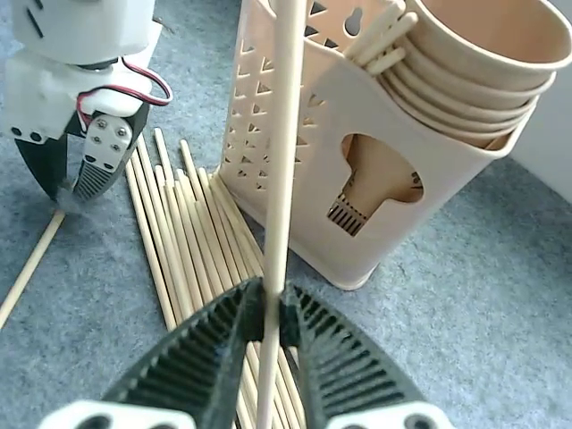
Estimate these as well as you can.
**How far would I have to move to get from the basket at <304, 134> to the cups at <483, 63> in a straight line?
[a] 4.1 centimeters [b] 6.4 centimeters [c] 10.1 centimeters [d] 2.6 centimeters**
[c]

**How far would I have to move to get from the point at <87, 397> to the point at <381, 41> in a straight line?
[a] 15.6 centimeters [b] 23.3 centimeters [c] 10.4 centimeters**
[b]

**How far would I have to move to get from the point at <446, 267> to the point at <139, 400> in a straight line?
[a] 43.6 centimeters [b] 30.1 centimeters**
[b]

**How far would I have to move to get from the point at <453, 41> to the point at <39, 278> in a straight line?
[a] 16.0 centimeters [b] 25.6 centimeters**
[b]

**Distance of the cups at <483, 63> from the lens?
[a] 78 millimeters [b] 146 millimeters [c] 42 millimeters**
[b]

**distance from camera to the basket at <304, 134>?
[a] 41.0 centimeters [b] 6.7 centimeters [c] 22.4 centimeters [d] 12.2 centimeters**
[c]

